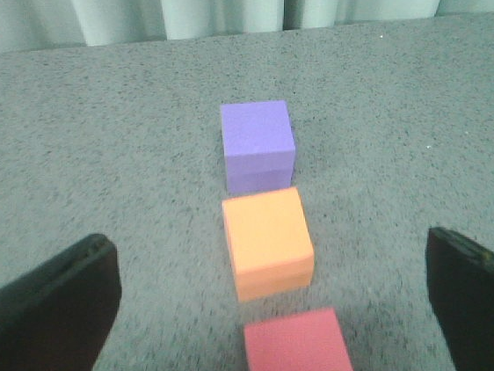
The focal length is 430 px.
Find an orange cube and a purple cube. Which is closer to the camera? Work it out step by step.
Orange cube: pixel (268, 240), depth ≈ 30.9 cm
Purple cube: pixel (258, 145), depth ≈ 36.5 cm
Comparison: 30.9 < 36.5
Closer: orange cube
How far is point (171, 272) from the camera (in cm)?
35.7
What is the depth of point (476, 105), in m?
0.49
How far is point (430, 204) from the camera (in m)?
0.41
